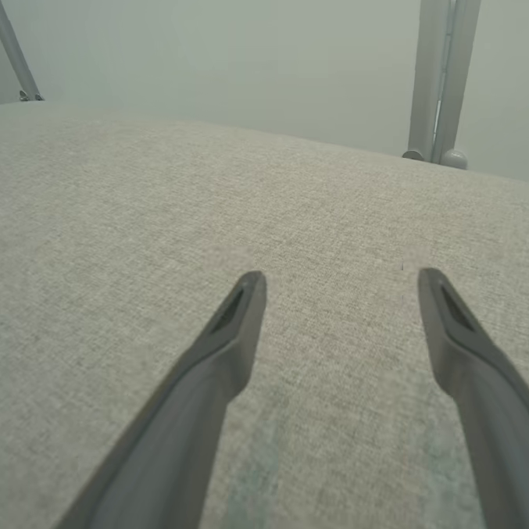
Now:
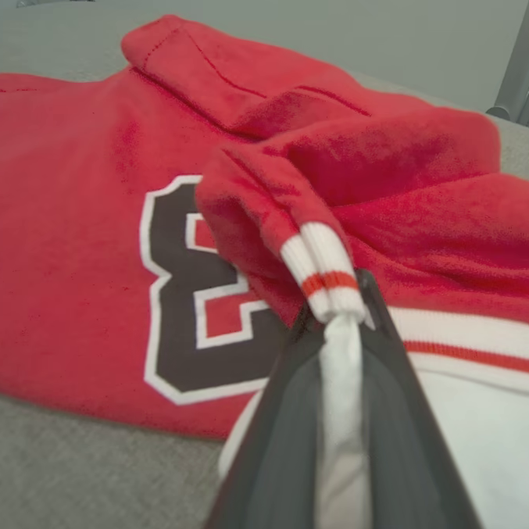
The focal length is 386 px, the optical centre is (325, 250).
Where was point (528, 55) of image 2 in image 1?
[426, 104]
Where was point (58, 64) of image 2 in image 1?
out of view
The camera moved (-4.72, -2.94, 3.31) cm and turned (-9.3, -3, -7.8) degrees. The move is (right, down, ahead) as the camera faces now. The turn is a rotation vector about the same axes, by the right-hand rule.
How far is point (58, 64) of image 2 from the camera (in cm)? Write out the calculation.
Same point in image 1: out of view, so can't triangulate
Depth by eye ≈ 26.6 cm
